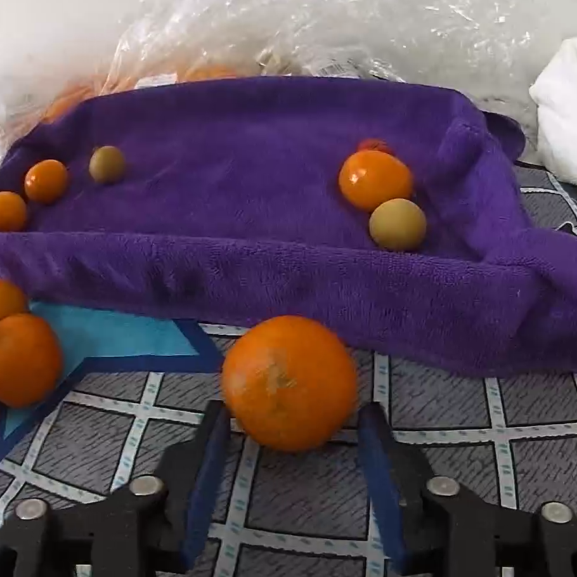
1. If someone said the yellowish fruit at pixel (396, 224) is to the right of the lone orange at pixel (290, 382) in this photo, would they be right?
Yes
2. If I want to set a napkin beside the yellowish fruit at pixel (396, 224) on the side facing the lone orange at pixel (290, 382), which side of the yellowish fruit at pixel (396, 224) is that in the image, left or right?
Left
